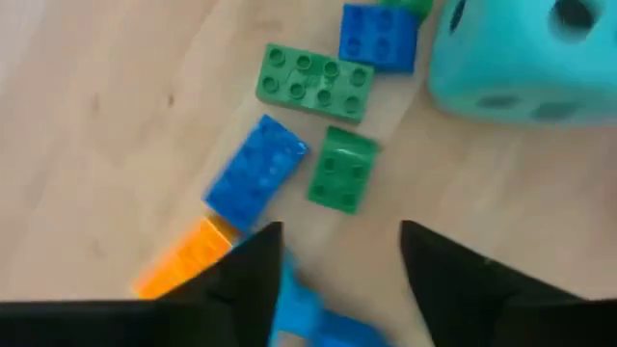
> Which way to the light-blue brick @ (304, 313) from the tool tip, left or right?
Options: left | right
left
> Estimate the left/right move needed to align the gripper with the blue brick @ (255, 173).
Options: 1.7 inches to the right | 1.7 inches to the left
1.7 inches to the left
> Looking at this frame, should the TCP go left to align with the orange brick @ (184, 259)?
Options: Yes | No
Yes
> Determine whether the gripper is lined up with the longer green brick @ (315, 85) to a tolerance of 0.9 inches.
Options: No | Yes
No
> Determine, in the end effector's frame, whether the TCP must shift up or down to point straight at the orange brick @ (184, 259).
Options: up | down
down
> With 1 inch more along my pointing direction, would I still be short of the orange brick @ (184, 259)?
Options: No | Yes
Yes
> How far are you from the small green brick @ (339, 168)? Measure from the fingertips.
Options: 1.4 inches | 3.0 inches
3.0 inches
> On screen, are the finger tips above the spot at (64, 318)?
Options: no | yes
yes
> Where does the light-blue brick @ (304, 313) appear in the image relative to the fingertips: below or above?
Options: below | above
below
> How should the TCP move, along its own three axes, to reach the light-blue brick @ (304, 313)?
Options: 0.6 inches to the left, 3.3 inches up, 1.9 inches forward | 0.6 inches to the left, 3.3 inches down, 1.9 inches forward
0.6 inches to the left, 3.3 inches down, 1.9 inches forward
